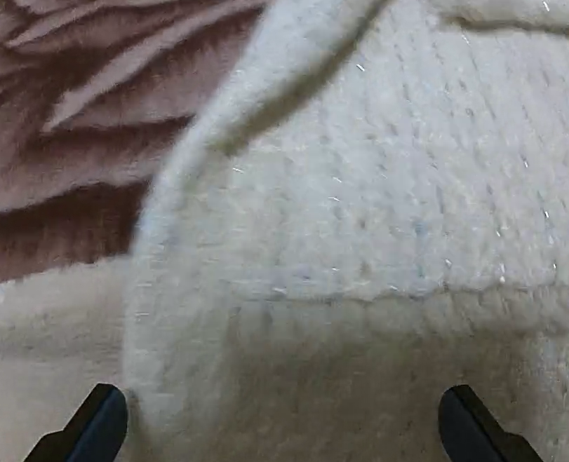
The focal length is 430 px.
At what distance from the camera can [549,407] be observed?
0.100 meters

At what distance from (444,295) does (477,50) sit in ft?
0.346

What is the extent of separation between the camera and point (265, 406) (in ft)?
0.369

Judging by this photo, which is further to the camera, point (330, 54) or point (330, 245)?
point (330, 54)

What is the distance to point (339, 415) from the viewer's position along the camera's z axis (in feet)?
0.362

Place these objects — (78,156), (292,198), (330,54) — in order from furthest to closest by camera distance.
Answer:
(78,156) → (330,54) → (292,198)

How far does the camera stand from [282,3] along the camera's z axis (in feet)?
0.503

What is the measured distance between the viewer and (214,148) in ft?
0.433

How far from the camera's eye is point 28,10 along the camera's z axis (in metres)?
0.247

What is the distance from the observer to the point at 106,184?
17.9 cm

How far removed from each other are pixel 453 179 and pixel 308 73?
63 millimetres

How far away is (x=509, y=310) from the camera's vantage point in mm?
111

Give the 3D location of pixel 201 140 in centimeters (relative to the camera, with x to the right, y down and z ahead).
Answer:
(-2.6, -2.8, 13.1)

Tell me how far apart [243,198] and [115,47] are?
0.471 ft

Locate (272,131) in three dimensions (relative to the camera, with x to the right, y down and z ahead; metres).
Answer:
(-0.004, -0.034, 0.144)

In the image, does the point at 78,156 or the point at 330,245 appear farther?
the point at 78,156

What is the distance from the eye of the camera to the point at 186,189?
127 mm

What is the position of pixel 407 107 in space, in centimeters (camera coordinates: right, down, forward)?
(4.4, -4.5, 14.6)

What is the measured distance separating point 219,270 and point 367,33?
0.116 meters

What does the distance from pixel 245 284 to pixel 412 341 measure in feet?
0.164

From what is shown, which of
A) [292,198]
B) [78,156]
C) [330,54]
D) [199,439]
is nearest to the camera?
[199,439]

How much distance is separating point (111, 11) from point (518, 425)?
281mm
